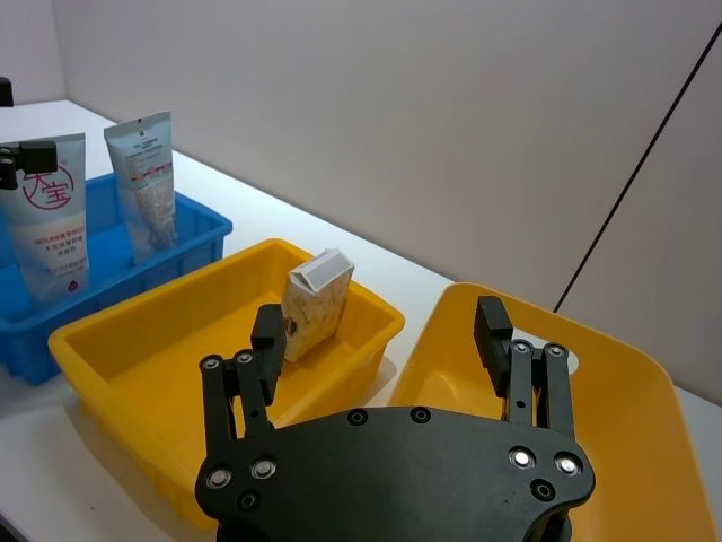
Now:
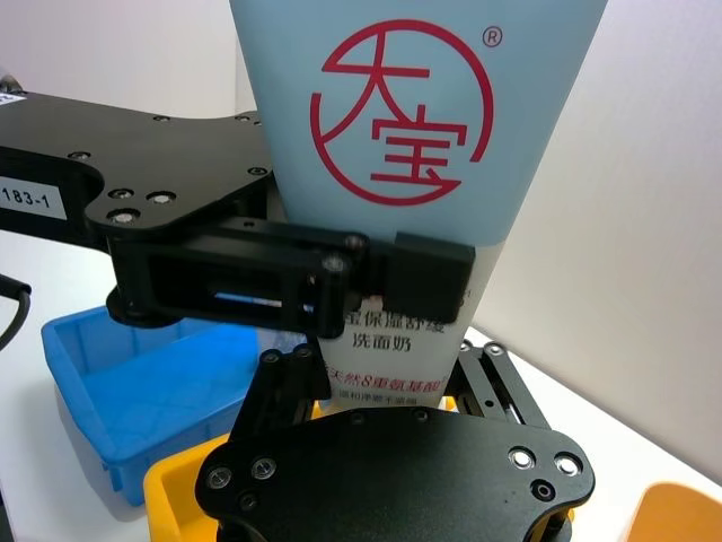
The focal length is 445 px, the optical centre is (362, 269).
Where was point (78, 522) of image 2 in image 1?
out of view
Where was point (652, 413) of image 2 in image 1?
[461, 264]
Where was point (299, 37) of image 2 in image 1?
out of view
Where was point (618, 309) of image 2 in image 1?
[434, 187]
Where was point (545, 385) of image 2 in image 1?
[386, 257]
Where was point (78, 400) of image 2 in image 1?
out of view
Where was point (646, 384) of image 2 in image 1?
[456, 243]
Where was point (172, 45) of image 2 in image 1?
out of view
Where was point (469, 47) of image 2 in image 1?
out of view
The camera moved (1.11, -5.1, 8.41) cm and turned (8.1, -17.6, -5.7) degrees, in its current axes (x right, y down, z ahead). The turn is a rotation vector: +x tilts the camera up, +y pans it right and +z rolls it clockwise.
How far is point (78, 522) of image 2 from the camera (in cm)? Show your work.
In image 1: out of view, so can't triangulate
Estimated depth ≈ 32.2 cm
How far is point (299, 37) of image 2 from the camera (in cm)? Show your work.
In image 1: out of view, so can't triangulate
Estimated depth ≈ 8.8 cm
